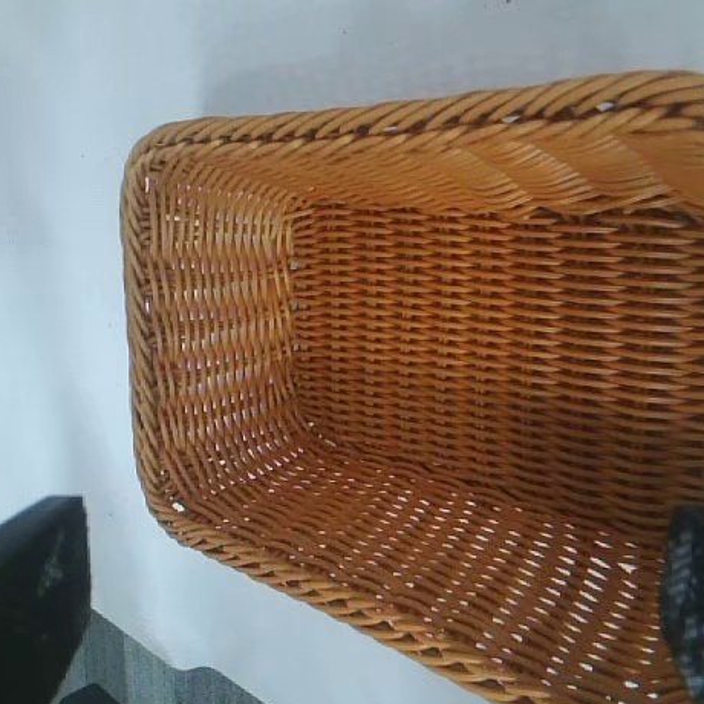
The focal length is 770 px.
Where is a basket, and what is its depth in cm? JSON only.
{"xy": [450, 337], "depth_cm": 34.1}
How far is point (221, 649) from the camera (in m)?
0.530
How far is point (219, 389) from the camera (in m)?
0.390
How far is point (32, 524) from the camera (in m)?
0.103
